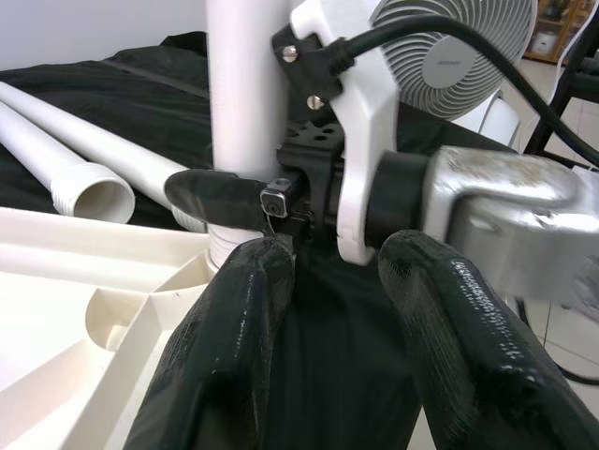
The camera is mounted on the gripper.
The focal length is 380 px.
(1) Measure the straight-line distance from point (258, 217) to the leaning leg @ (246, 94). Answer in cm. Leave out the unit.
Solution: 5.4
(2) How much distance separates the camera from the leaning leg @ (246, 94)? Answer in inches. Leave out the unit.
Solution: 6.5
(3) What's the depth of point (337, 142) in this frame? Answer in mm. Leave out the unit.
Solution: 160
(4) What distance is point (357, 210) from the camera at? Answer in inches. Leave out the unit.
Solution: 6.0
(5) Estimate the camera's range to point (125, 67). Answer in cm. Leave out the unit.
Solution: 56.1
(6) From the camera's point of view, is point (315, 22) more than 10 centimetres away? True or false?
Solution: true
